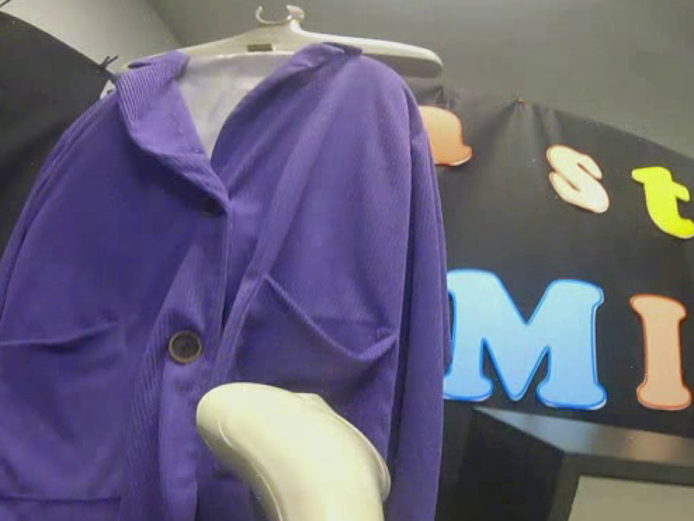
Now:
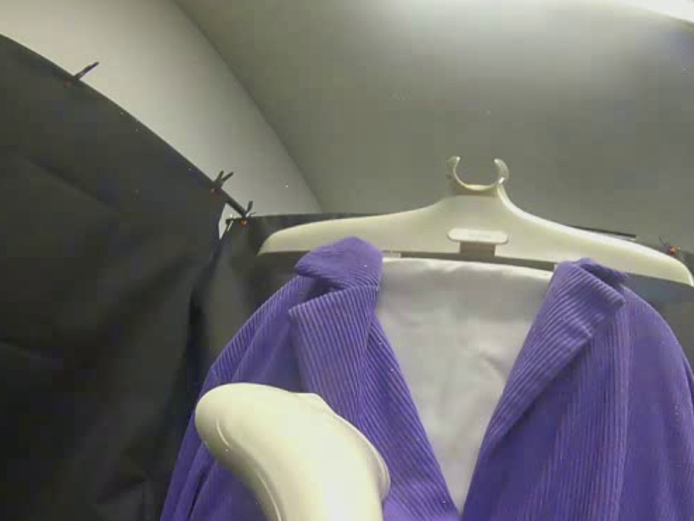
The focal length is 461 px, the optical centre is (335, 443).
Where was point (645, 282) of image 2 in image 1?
[396, 59]
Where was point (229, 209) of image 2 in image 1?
[108, 83]
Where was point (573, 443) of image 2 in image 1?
[293, 121]
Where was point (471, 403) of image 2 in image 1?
[228, 115]
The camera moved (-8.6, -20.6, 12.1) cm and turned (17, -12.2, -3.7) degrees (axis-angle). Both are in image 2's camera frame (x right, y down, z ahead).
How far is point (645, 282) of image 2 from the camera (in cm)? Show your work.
In image 1: (396, 59)
Lens distortion: too large to triangulate
Depth by eye: about 30.0 cm
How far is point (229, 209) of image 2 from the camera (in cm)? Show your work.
In image 1: (108, 83)
Lens distortion: too large to triangulate
Depth by eye: about 119.0 cm
